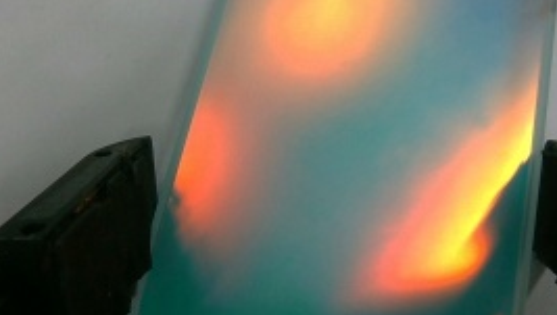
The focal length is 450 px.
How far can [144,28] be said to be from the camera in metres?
0.111

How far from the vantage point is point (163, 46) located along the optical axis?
10.9 centimetres

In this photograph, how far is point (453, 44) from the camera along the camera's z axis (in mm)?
105

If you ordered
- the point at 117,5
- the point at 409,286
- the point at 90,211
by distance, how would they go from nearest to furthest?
the point at 90,211 < the point at 409,286 < the point at 117,5

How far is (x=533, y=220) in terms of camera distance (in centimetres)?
9.2

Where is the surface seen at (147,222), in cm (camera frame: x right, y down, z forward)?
(-2.5, 1.2, 8.8)

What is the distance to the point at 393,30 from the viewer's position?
0.350 ft

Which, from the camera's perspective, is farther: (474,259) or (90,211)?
(474,259)

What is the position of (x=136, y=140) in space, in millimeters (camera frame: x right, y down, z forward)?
(-28, -3, 90)

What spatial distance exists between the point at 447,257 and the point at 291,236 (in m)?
0.033

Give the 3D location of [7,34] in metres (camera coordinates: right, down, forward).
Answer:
(-0.066, -0.030, 0.112)

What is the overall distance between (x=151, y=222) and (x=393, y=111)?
57mm

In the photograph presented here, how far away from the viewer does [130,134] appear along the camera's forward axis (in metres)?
0.105

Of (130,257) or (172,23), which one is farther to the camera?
(172,23)

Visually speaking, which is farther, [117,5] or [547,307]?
[117,5]

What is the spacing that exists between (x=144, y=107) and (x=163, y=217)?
27 mm

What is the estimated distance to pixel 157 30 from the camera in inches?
4.34

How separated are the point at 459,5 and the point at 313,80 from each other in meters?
0.041

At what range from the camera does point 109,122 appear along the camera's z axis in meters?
0.106

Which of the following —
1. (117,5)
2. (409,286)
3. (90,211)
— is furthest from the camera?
(117,5)

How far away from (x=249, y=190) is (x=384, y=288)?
3.5cm

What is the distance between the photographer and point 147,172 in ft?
0.291

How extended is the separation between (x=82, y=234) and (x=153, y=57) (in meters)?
0.055
